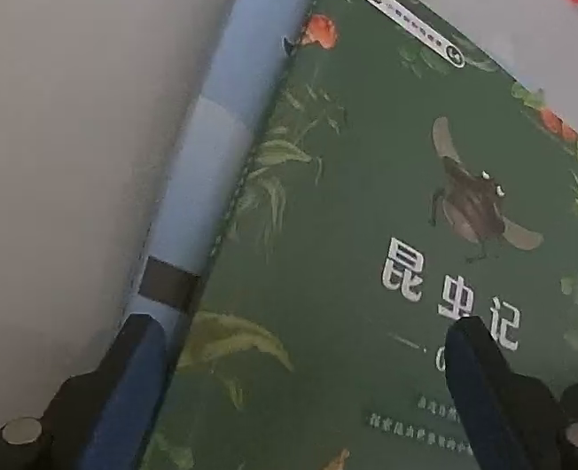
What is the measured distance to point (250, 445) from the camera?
0.408 ft

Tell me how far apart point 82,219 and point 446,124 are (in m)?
0.131

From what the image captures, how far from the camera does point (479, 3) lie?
0.265 m

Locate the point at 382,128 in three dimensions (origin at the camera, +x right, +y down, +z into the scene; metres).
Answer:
(0.031, -0.035, 0.175)

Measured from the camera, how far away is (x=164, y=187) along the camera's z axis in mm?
140

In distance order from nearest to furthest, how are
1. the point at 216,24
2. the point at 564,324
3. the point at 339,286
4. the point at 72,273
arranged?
the point at 72,273
the point at 339,286
the point at 216,24
the point at 564,324

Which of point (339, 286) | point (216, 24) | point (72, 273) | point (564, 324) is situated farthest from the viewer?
point (564, 324)

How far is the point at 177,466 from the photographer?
115 mm

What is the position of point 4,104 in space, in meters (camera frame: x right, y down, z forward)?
(-0.077, -0.034, 0.130)

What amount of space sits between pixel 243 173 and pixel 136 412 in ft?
0.241

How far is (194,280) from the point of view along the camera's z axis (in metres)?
0.136

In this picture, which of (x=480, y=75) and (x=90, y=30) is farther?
(x=480, y=75)

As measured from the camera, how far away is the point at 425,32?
0.666 feet

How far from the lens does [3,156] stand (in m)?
0.127

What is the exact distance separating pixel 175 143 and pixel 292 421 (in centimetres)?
8.3

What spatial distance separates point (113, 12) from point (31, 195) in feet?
0.215

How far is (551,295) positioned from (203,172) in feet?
0.462

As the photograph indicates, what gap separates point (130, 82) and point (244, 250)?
0.200 ft

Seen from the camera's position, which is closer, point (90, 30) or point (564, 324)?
point (90, 30)

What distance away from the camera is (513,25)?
0.911 feet

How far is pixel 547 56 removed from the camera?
0.288 metres

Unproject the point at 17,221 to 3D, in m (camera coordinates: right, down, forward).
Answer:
(-0.068, -0.002, 0.125)

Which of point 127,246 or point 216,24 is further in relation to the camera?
point 216,24
